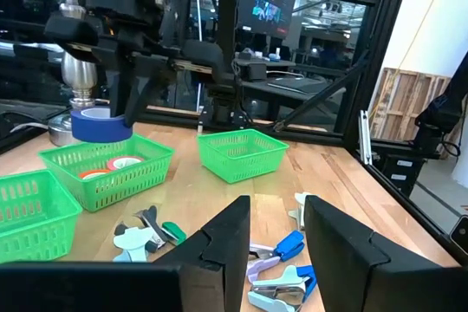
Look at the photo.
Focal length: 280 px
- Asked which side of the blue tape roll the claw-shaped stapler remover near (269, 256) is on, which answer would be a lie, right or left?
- Left
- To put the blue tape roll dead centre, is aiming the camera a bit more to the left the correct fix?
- Yes
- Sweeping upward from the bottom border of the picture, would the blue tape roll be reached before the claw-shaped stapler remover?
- No
